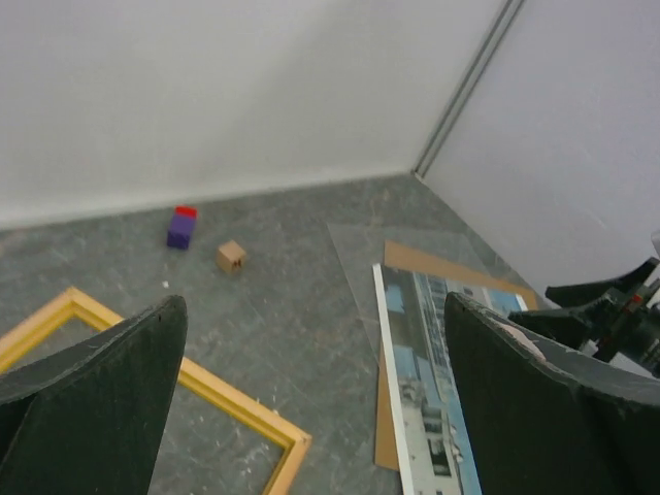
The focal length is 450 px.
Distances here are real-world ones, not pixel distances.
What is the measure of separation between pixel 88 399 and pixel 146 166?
63.7 centimetres

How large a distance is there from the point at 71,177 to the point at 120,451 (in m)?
0.61

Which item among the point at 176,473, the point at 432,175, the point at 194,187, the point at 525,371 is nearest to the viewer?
the point at 525,371

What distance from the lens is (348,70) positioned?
0.75m

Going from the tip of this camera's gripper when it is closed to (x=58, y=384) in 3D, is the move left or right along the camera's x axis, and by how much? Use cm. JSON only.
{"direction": "left", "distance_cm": 4.2}

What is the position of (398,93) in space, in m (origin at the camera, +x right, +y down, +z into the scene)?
(0.130, -0.294, 0.853)

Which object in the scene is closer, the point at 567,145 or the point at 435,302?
the point at 435,302

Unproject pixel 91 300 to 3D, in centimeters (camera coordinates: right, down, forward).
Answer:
(-28.3, 6.3, 51.8)

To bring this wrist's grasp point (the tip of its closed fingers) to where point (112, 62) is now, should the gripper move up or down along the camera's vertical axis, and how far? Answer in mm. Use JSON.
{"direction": "up", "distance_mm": 244}

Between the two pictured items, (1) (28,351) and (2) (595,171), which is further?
(2) (595,171)

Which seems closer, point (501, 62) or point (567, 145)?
point (567, 145)

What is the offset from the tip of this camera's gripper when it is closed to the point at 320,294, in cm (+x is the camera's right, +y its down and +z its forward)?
(-1.0, 5.2, 52.3)

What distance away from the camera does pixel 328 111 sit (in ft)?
2.58

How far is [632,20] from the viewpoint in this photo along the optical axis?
2.292 ft

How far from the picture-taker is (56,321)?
0.50m

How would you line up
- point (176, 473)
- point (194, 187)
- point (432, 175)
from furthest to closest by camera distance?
1. point (432, 175)
2. point (194, 187)
3. point (176, 473)

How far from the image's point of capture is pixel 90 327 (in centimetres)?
51.3

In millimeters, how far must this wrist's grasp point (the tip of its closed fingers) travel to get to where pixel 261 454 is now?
392

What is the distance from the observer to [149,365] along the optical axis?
0.372 ft

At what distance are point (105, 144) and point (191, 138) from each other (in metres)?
0.12

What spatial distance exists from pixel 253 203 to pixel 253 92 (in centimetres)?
18.8

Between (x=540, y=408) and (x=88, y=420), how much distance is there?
0.285 feet

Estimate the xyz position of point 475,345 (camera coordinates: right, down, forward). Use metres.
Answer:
(0.039, 0.026, 0.120)

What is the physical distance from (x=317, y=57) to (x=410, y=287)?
0.40 m

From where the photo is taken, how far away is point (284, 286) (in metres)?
0.66

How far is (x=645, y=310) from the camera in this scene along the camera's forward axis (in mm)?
410

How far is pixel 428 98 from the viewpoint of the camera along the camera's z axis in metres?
0.91
